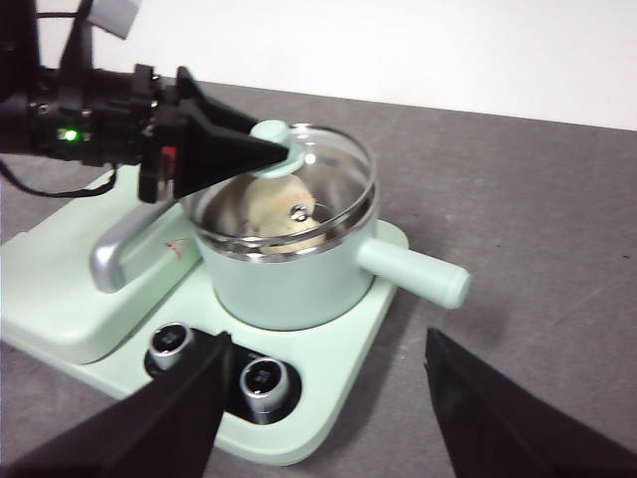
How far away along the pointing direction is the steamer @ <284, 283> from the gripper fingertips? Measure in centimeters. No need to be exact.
19 cm from the fingertips.
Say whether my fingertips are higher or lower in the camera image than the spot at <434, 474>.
In the camera image, the fingertips appear higher than the spot at <434, 474>.
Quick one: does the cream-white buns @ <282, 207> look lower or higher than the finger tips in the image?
The cream-white buns @ <282, 207> is higher in the image.
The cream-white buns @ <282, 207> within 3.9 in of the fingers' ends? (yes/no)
No.
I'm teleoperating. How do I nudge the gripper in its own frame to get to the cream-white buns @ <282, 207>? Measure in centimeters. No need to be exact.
Go 3 cm to the left, 3 cm down and 23 cm forward.
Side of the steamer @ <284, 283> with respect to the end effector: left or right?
It's left for the steamer @ <284, 283>.
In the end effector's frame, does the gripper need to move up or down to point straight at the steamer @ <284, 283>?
For pointing at the steamer @ <284, 283>, the required vertical shift in the tool frame is down.
